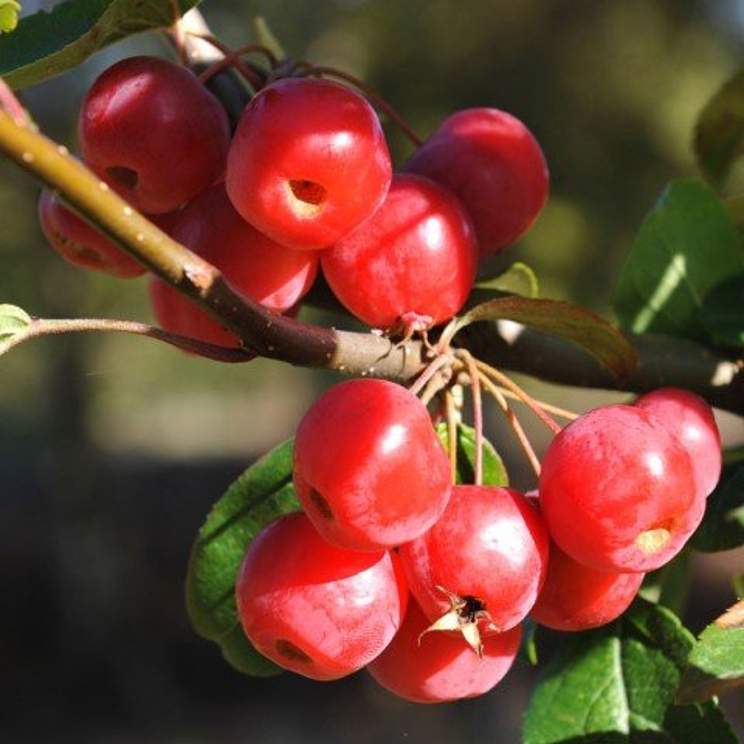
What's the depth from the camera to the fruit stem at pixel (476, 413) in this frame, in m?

approx. 0.307 meters

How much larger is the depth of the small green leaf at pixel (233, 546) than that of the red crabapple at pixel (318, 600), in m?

approx. 0.059 meters

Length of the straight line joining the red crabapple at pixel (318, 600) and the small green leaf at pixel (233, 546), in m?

approx. 0.062 meters

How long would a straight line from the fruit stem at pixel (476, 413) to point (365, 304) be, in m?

approx. 0.029 meters

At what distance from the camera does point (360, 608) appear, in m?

approx. 0.287 meters

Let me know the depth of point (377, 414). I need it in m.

approx. 0.276 meters

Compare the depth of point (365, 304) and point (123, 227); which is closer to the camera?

point (123, 227)

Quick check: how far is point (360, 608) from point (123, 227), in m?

approx. 0.080 meters

